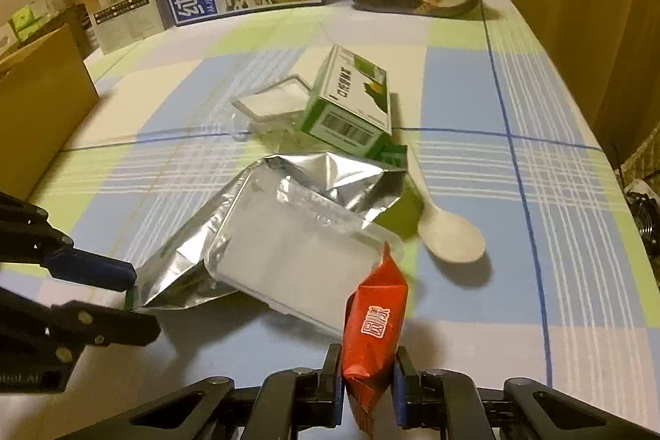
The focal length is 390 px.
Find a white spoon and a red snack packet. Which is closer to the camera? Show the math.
White spoon: pixel (455, 242), depth ≈ 21.9 cm
Red snack packet: pixel (374, 314), depth ≈ 12.9 cm
Compare the depths: 12.9 < 21.9
Closer to the camera: red snack packet
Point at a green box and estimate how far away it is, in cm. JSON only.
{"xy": [346, 113], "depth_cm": 24.1}
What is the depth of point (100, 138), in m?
0.35
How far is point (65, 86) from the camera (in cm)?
33.9
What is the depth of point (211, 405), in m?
0.07
